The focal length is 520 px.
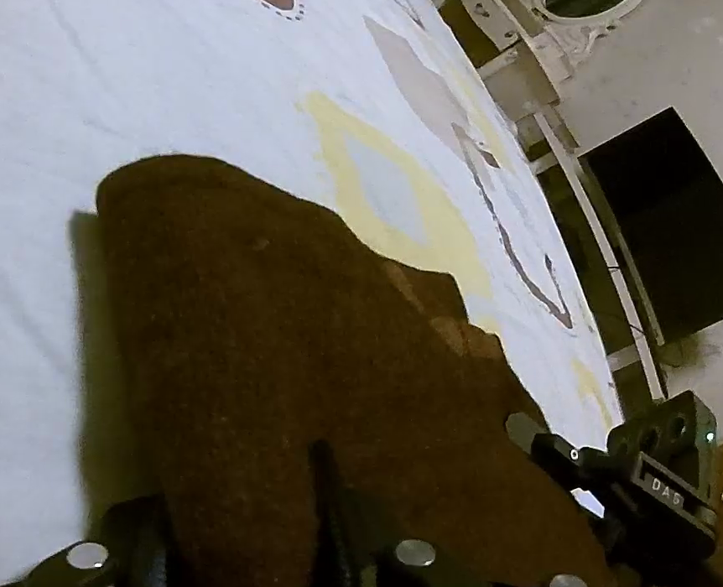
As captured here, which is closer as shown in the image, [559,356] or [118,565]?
[118,565]

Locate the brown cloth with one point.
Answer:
[283,351]

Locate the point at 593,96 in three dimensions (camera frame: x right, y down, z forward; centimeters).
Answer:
(100.2, -80.8, 187.9)

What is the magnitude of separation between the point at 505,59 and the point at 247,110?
198.8 centimetres

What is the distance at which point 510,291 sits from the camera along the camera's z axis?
0.350 meters

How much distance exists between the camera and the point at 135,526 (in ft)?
0.245

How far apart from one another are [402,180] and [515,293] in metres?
0.148

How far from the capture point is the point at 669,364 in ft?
4.829

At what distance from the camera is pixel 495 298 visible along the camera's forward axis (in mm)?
309

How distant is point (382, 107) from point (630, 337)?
4.817 ft

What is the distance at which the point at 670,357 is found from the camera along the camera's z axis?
4.826ft

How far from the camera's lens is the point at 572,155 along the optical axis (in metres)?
1.767

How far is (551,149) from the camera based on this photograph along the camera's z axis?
1.778m

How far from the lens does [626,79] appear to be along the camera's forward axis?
71.60 inches

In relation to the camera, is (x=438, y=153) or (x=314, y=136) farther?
(x=438, y=153)

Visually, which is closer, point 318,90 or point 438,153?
point 318,90

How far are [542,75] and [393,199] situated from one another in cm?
194.4

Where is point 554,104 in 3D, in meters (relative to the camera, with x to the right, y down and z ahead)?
(0.818, -0.759, 1.894)
